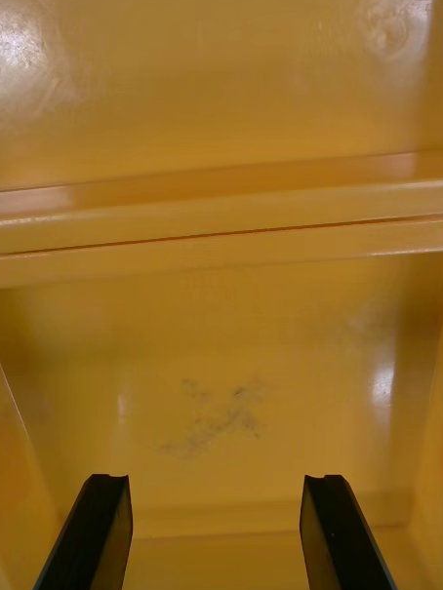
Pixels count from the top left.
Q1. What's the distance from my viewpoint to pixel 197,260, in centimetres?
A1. 16.6 centimetres

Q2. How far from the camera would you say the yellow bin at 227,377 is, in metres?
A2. 0.266 metres

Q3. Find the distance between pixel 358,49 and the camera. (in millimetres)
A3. 190 millimetres

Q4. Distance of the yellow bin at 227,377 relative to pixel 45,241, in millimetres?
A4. 153 millimetres

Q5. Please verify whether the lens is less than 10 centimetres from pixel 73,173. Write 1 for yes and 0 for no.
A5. 0

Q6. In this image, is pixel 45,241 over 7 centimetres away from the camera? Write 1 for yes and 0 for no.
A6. 1

